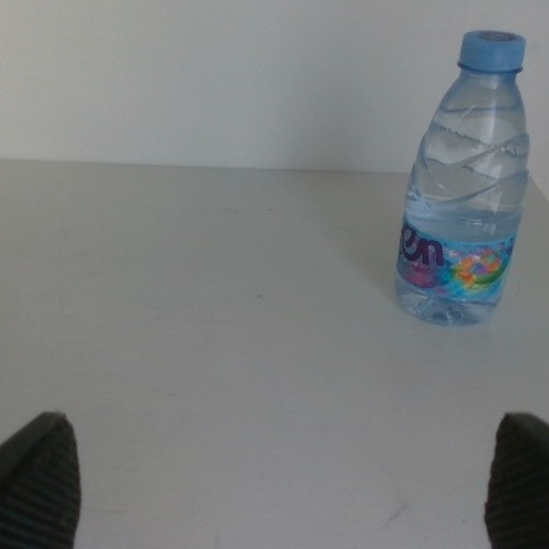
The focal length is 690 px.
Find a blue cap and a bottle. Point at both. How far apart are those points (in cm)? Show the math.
Blue cap: at (493, 48), depth ~ 34.4 cm
Bottle: at (470, 176), depth ~ 37.8 cm
Offset across the image ~ 5.9 cm
Depth offset = 37.8 - 34.4 = 3.4 cm
Total distance = sqrt(offset across the image**2 + depth offset**2) = sqrt(5.9**2 + 3.4**2) = 6.8 cm
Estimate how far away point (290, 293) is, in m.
0.462
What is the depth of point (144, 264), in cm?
49.1
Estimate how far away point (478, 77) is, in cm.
35.6
